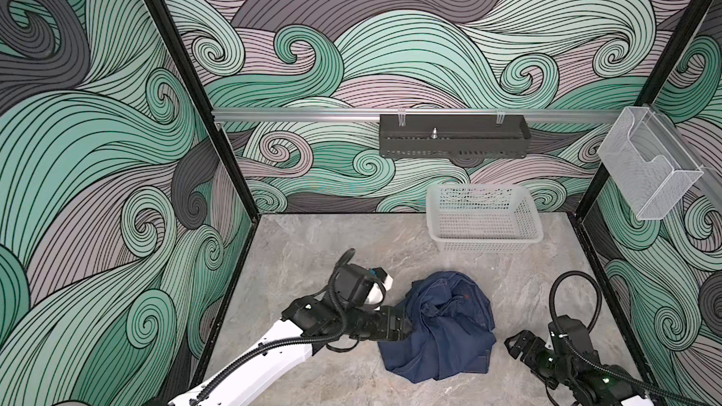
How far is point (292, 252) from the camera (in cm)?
113.7
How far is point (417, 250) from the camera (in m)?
1.15
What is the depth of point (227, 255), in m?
1.11
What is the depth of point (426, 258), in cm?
112.2
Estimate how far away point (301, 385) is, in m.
0.85
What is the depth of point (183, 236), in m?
0.89
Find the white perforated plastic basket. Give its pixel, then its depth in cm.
(462, 217), 123.9 cm
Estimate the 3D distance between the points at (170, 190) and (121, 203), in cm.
15.5
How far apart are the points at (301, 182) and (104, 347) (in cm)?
70.2
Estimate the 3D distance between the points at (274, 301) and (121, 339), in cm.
37.5
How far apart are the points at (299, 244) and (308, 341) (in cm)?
69.5
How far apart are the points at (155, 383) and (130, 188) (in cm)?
43.8
